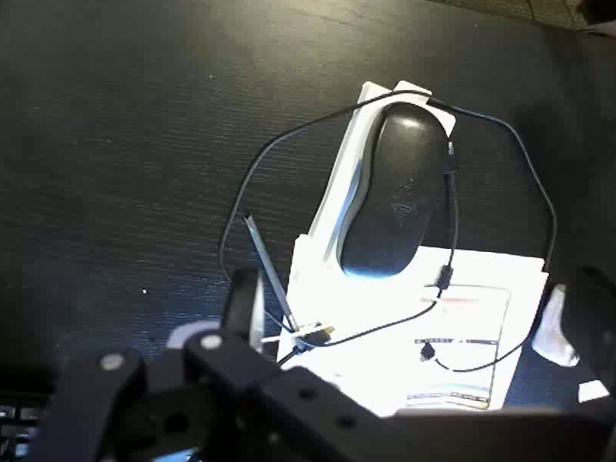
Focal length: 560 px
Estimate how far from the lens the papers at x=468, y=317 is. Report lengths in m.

0.617 metres

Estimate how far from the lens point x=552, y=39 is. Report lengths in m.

0.548 metres

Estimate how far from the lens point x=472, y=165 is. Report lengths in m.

0.570 metres

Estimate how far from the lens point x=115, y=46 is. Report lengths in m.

0.474 metres

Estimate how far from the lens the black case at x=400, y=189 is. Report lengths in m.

0.496 metres

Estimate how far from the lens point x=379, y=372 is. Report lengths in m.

0.617 metres

